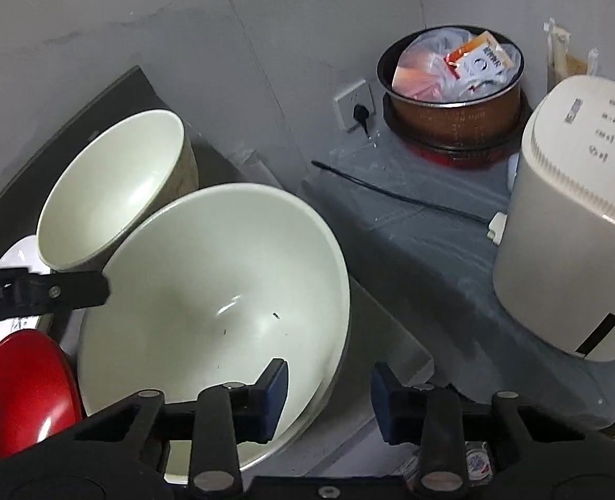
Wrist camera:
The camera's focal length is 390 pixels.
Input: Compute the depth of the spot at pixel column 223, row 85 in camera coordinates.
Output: Approx. 55.8cm
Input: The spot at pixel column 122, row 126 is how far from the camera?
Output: Approx. 30.3cm
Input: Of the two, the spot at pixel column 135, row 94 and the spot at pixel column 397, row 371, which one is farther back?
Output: The spot at pixel column 135, row 94
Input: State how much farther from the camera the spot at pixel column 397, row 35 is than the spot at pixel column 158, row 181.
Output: Approx. 36.6cm
